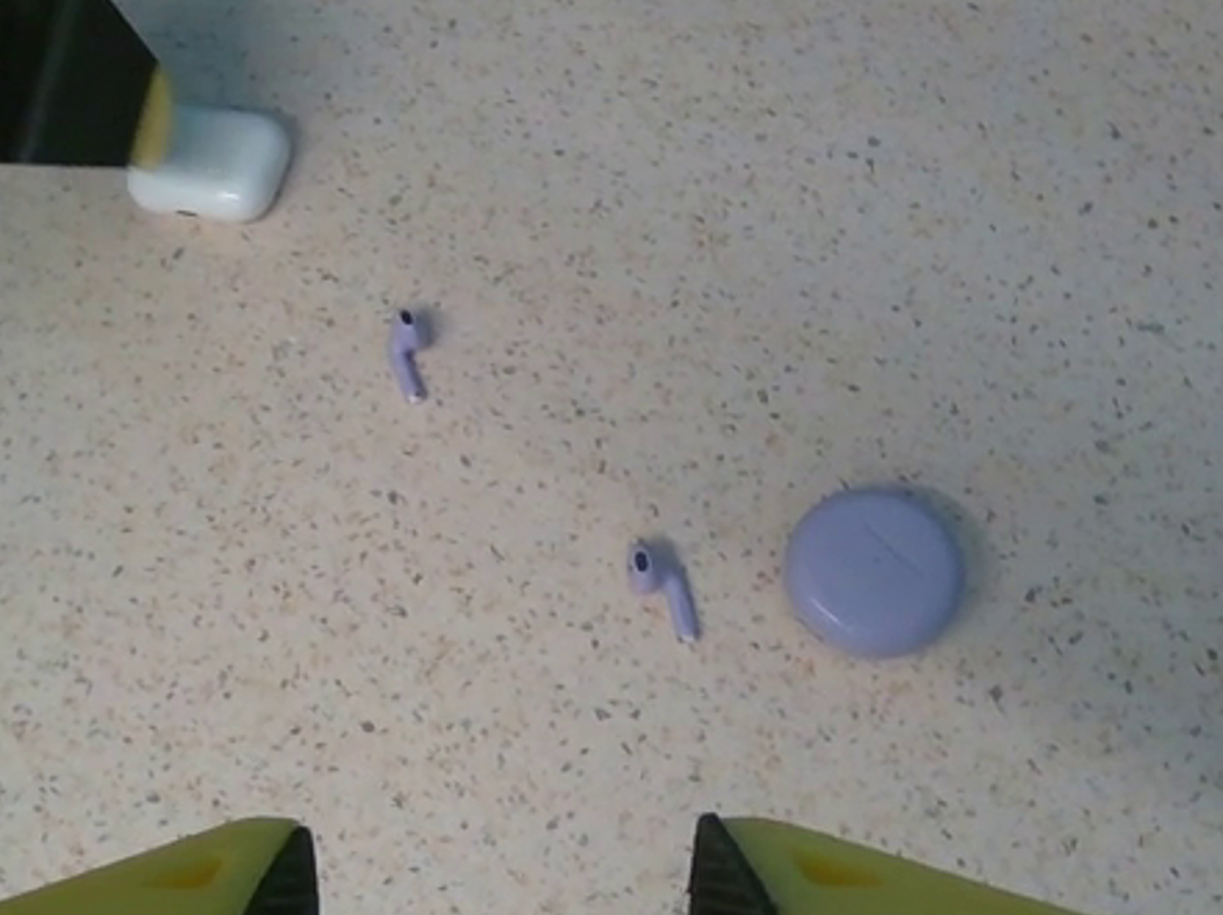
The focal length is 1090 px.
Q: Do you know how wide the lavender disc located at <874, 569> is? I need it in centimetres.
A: Maybe 4.9cm.
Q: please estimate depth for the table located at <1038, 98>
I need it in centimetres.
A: Somewhere near 37.3cm.
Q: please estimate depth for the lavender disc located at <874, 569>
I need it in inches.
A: About 11.9in.
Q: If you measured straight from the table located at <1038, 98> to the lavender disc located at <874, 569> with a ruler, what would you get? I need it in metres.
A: approx 0.190m
